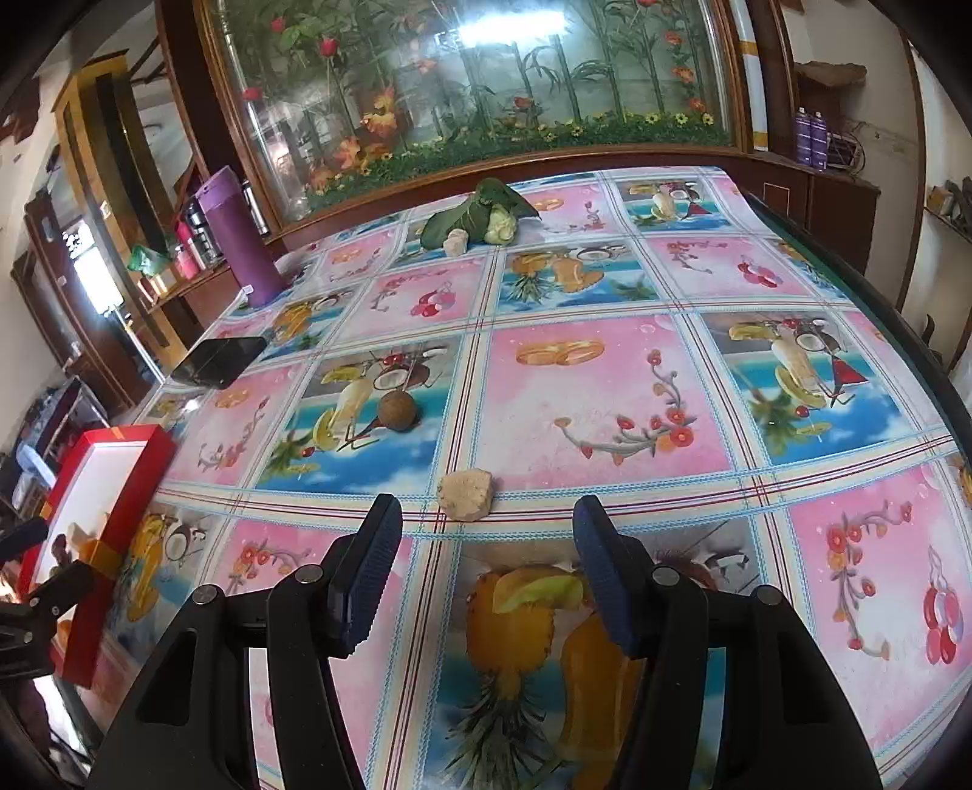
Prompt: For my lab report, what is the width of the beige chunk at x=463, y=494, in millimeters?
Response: 24

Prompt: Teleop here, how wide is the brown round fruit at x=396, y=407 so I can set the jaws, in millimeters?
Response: 22

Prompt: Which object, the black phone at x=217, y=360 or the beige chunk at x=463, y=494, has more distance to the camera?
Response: black phone

